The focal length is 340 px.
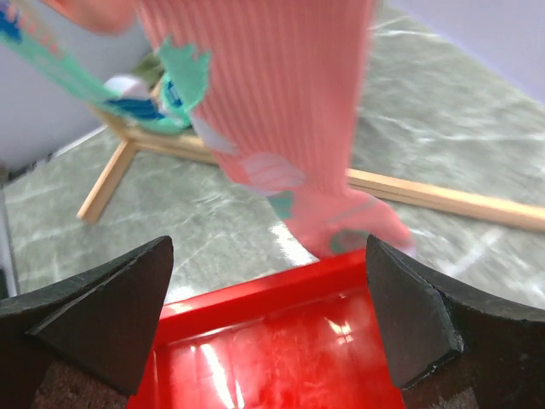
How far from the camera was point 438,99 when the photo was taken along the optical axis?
464 mm

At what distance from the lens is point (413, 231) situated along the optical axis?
0.39 m

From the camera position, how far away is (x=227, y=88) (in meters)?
0.16

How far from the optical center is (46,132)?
21.52 inches

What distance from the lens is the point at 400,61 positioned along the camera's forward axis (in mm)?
507

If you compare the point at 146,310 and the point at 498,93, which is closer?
the point at 146,310

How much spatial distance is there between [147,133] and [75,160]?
0.485 feet

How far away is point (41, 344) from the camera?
0.223 feet

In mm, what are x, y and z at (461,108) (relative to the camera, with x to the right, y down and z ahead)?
(249, -128, 451)

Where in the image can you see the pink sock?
(289, 128)

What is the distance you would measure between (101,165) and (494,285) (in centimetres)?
54.1

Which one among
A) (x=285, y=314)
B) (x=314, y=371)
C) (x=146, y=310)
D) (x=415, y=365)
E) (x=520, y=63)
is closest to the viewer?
(x=415, y=365)

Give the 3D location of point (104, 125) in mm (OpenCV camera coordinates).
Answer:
(-303, -134, 577)

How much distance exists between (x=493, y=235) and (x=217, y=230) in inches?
12.65

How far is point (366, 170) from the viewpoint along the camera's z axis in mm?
431

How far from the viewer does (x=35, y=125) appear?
1.740ft

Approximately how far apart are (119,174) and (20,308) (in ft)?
1.51
